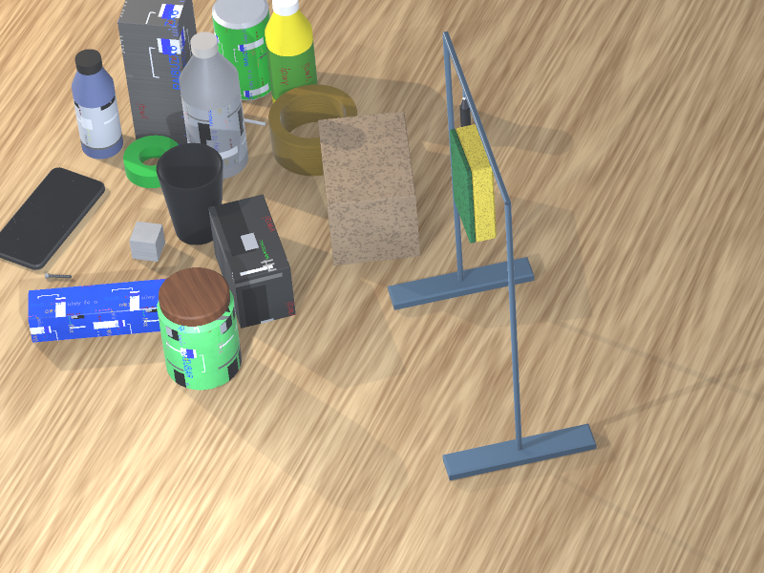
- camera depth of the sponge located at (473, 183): 339 cm.
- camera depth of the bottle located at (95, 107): 388 cm.
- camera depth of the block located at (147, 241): 380 cm.
